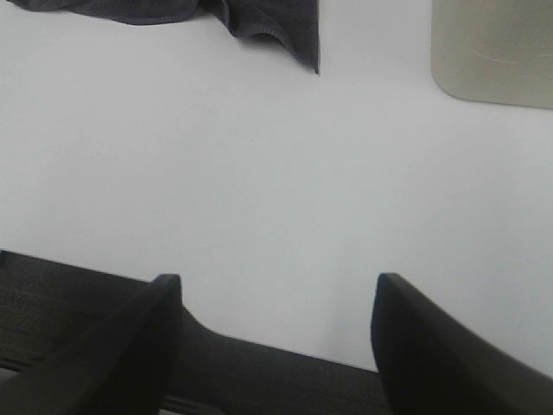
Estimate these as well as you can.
Prompt: For the log: distance between the spot at pixel x=260, y=228 and the spot at pixel x=2, y=98? Measure in centimeters. Write numbers in words.
Response: Twenty-six centimetres.

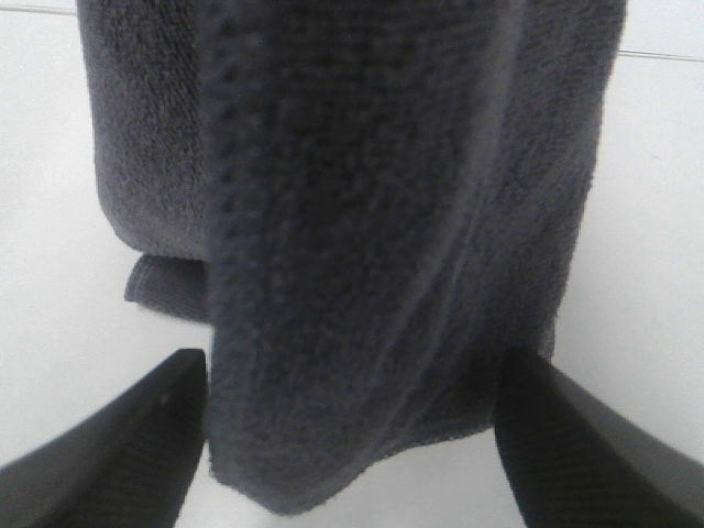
Prompt: For the log: distance between the spot at pixel x=602, y=419 and the spot at pixel x=32, y=103? Measure in centimeters. Write numbers in words.
Response: Twenty-nine centimetres.

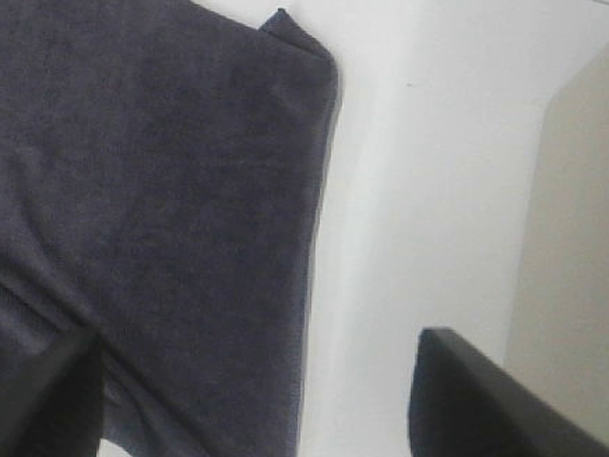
Prompt: For the log: distance between the spot at pixel x=172, y=330 and the spot at pixel x=238, y=368? Measure in centimeters. Write numbers in words.
Response: Four centimetres.

